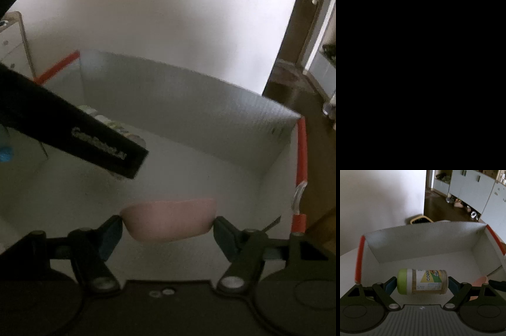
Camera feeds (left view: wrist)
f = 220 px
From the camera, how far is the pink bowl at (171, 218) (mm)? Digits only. 129
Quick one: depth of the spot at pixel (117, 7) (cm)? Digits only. 72.7
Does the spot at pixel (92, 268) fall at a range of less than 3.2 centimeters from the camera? No.
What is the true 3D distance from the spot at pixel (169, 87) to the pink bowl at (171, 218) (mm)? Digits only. 162
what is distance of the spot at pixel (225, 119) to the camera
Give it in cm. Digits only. 23.6
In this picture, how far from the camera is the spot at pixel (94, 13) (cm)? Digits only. 74.4
